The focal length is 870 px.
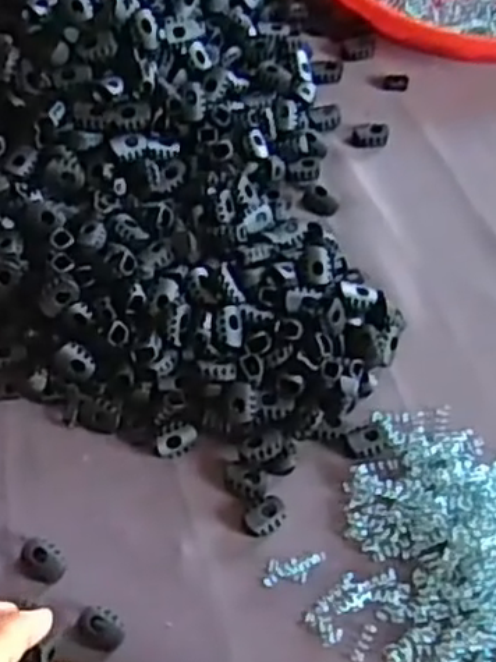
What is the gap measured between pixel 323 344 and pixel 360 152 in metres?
0.161

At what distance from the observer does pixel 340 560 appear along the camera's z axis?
1.362 feet

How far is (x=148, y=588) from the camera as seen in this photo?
400 millimetres

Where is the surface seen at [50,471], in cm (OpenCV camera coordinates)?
(-9.8, 7.0, 42.3)

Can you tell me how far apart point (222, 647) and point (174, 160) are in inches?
10.48

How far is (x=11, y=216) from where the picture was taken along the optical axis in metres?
0.460

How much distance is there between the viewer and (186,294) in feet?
1.487

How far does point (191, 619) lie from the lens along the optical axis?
1.295 feet

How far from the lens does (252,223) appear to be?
19.18 inches

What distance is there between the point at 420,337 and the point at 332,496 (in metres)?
0.111

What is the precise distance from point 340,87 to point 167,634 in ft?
1.186

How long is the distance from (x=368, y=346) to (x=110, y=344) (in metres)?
0.133

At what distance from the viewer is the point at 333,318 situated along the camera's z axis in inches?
17.88

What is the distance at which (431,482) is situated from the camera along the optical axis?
1.426ft

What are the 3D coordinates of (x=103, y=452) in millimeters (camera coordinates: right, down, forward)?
(-73, 61, 432)

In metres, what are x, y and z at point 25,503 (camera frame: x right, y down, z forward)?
(-0.109, 0.084, 0.412)

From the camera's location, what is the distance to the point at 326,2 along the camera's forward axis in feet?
2.029
